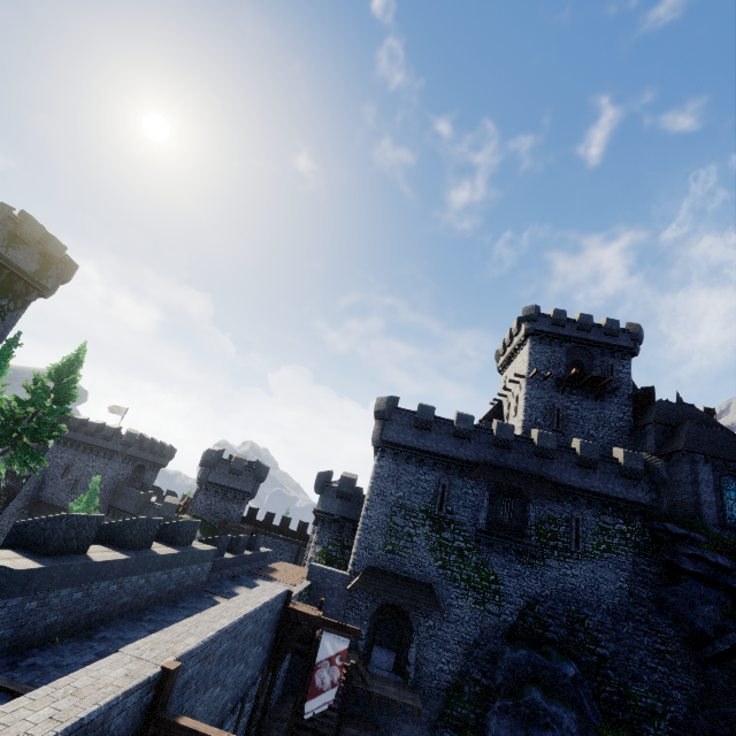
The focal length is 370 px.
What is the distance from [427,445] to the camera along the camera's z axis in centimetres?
2773

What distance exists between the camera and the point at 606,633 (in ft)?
74.3

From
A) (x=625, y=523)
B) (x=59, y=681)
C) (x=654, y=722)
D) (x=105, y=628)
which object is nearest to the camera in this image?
(x=59, y=681)

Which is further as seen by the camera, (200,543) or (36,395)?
(36,395)

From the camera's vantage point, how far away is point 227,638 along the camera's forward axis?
31.5ft

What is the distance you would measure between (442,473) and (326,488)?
11.3 m

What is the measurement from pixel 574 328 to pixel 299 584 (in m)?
34.0

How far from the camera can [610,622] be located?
22922mm

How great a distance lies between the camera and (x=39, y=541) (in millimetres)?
8852

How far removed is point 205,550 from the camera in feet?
50.2

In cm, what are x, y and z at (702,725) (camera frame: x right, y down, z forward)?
(1833, 1959, 2019)

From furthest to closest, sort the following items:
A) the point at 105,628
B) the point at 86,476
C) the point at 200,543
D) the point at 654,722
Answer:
1. the point at 86,476
2. the point at 654,722
3. the point at 200,543
4. the point at 105,628

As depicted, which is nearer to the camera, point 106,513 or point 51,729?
point 51,729

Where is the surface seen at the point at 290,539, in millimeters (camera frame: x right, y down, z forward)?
(-8286, 18352, 39281)

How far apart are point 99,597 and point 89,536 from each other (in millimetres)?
1655

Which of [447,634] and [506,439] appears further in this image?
[506,439]

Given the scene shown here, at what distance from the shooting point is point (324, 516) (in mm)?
31625

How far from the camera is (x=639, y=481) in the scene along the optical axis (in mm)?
26203

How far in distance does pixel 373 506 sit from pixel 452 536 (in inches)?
230

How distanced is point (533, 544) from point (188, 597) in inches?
828

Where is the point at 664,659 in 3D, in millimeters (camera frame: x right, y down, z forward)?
(17678, 17403, 21969)

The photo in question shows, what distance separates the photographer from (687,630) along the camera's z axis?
2231cm

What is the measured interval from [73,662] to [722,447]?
125 feet
